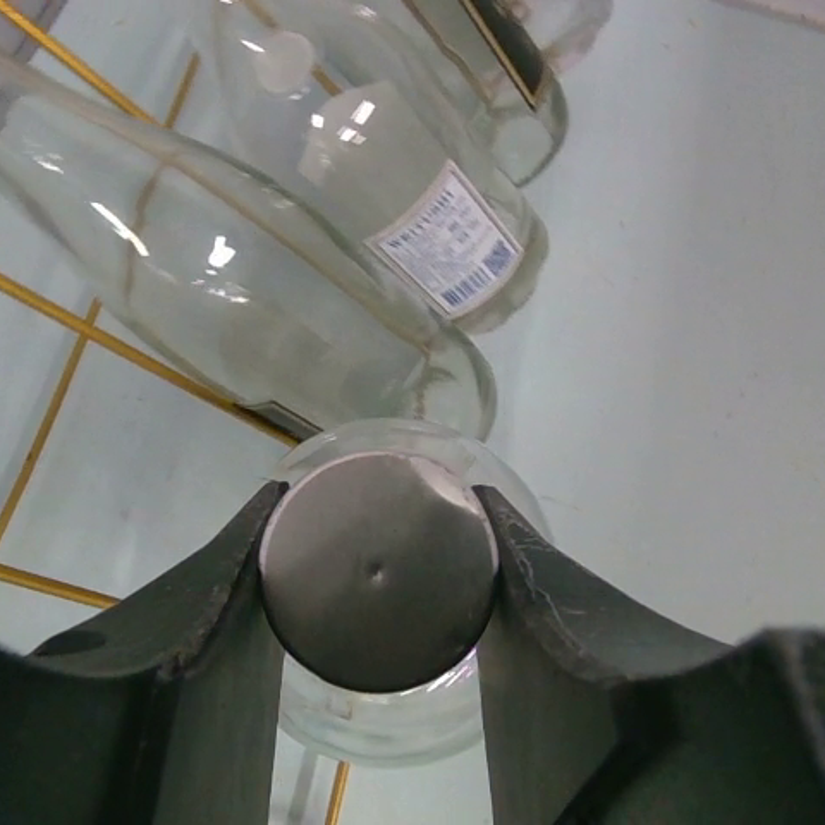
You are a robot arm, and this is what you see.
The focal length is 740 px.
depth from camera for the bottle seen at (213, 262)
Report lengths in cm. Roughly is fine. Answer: about 26 centimeters
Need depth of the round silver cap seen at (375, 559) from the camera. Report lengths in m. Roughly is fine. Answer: about 0.10 meters
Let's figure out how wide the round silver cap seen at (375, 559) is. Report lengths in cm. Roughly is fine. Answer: about 3 centimeters
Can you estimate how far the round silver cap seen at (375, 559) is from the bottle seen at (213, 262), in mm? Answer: about 189 millimeters
